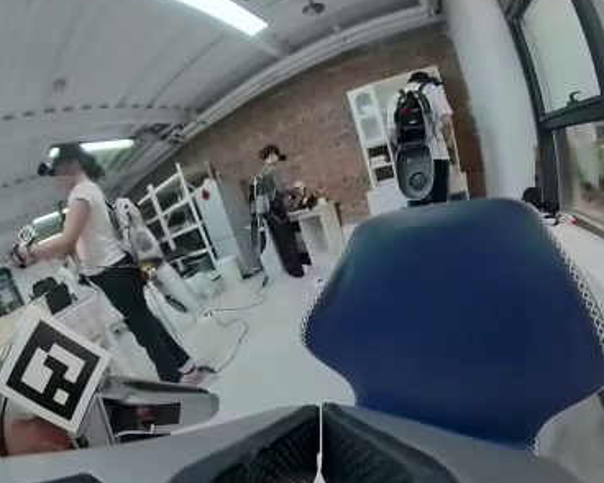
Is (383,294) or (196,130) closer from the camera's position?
(383,294)

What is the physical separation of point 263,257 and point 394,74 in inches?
118.45

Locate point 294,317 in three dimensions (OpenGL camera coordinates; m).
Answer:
(-0.067, -0.642, -2.032)

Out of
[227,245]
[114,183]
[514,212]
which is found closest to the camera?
[514,212]

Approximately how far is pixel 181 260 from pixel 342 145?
3.29 m

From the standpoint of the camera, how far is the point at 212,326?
7.935 ft

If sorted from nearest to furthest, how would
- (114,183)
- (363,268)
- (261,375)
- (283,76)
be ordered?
(363,268), (261,375), (283,76), (114,183)

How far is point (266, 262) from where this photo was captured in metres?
3.65

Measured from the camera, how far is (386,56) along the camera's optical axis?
2725 millimetres

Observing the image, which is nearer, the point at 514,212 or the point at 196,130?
the point at 514,212

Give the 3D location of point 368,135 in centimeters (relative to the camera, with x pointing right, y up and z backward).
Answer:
(77.0, 128.0, -285.4)

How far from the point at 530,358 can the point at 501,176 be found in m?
2.38

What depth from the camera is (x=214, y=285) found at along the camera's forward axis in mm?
3446

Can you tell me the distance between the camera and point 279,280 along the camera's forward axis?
3.22 meters

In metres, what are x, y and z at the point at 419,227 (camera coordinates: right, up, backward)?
(0.172, 0.024, -0.346)

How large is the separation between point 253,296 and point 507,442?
2809mm

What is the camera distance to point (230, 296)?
316.3 centimetres

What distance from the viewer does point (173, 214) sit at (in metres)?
4.40

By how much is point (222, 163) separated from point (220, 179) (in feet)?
1.93

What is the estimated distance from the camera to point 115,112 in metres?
2.97

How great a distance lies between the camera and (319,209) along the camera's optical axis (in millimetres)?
3113

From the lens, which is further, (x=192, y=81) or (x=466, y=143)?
(x=192, y=81)

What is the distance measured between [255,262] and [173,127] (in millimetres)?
2732
